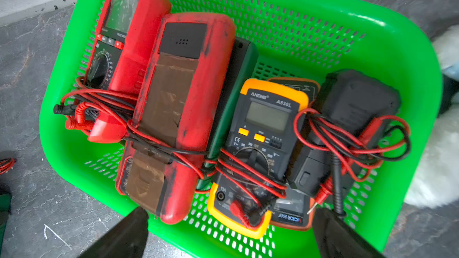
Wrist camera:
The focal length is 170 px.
**If the multimeter at column 261, row 140 were pushed straight toward the red-cased meter at column 135, row 8, which way would it move from the camera's view, left or right?
[A] left [B] right**
A

**If a printer prints this photo starting from its top edge, which of the red-cased meter at column 135, row 8 or the multimeter at column 261, row 140 gets printed first?
[A] the red-cased meter [B] the multimeter**
A

**Scanning the image column by column from left to right, which do you reach first, the multimeter at column 261, row 140 or the red-cased meter at column 135, row 8?
[A] the multimeter [B] the red-cased meter**
B

**Which of the red-cased meter at column 135, row 8 or the multimeter at column 261, row 140 sits with a smaller gap to the image's lower border?
[A] the red-cased meter [B] the multimeter**
B

